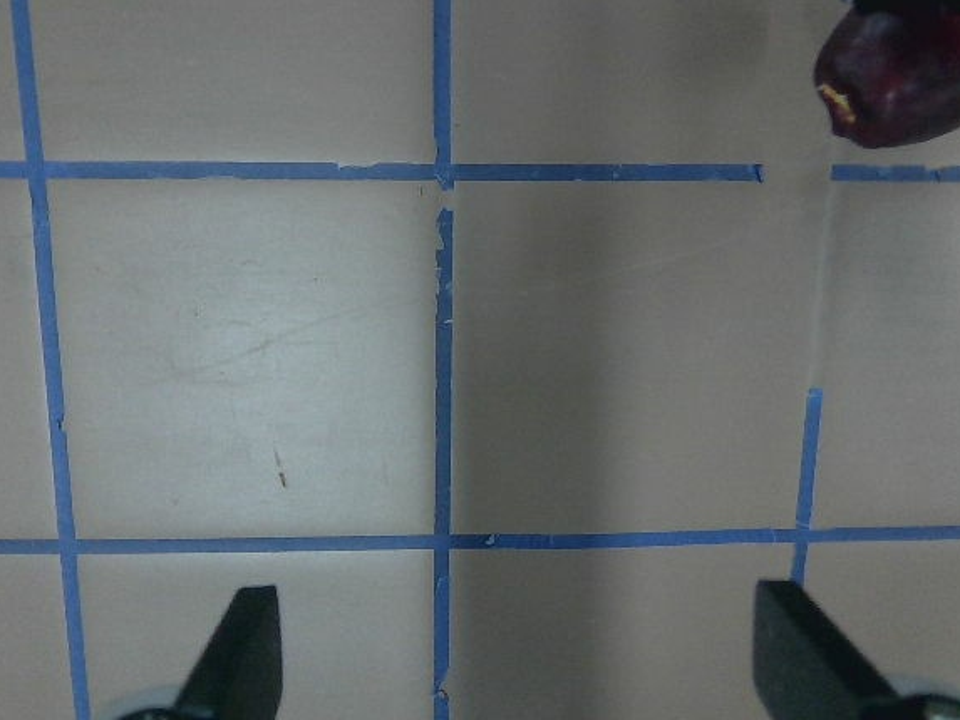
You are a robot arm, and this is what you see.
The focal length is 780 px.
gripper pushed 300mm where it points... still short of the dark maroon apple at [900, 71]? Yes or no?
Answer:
No
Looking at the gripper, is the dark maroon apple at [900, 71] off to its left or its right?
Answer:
right
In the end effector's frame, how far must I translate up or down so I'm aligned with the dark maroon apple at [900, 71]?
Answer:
Up by 151mm
